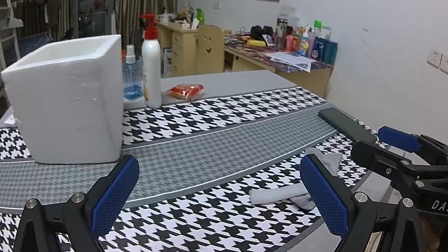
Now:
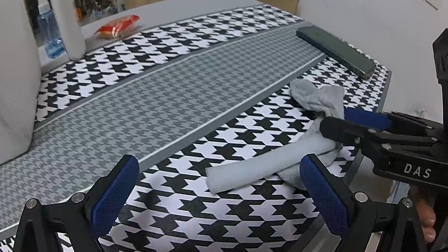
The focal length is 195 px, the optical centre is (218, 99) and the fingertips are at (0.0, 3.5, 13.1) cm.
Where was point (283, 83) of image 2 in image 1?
[301, 150]
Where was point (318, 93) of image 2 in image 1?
[323, 157]
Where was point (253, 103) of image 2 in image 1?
[280, 160]
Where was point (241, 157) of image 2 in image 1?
[269, 187]
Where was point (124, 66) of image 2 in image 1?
[195, 123]
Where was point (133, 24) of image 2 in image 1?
[199, 92]
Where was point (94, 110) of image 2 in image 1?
[175, 148]
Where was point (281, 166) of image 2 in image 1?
[292, 194]
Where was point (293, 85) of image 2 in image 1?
[307, 151]
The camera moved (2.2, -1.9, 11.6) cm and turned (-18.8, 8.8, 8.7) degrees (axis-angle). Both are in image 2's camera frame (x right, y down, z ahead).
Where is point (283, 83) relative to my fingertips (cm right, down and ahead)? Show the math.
Same point in image 1: (301, 150)
Lens distortion: too large to triangulate
Depth by eye: about 21.6 cm
Right of the camera: about 7.5 cm
Down from the camera: about -1.8 cm
From the fingertips = (right, down, depth) - fingertips = (7.5, -1.8, 21.6) - (0.0, 3.5, 13.1) = (7.5, -5.3, 8.5) cm
Between the fingers? no
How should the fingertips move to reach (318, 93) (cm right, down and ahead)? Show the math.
Same point in image 1: (323, 157)
Lens distortion: too large to triangulate
Depth by eye: about 18.1 cm
Right of the camera: about 10.3 cm
Down from the camera: about -0.6 cm
From the fingertips = (right, down, depth) - fingertips = (10.3, -0.6, 18.1) - (0.0, 3.5, 13.1) = (10.3, -4.1, 5.0) cm
Between the fingers? no
